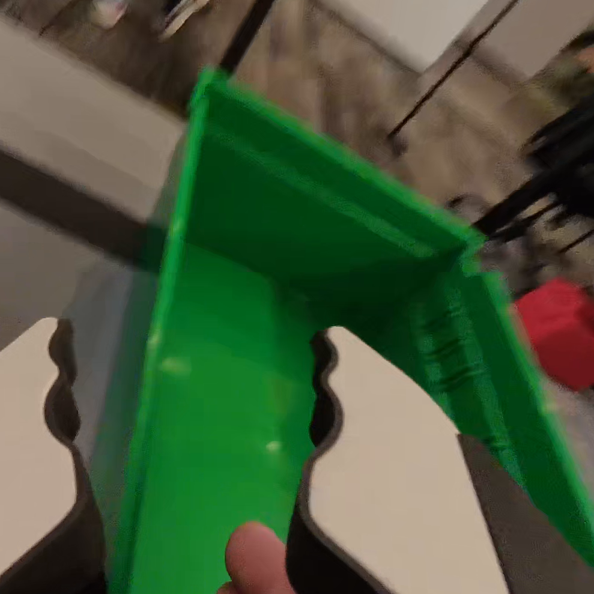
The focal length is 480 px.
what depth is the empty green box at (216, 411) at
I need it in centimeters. ~26.2 centimeters
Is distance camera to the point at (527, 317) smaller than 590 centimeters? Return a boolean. true
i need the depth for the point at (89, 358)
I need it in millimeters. ~233 millimeters
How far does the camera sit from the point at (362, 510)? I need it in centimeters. ~7.4 centimeters
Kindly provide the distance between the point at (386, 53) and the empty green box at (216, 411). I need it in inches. ~183.5 inches
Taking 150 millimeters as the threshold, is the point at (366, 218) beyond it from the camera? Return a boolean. true
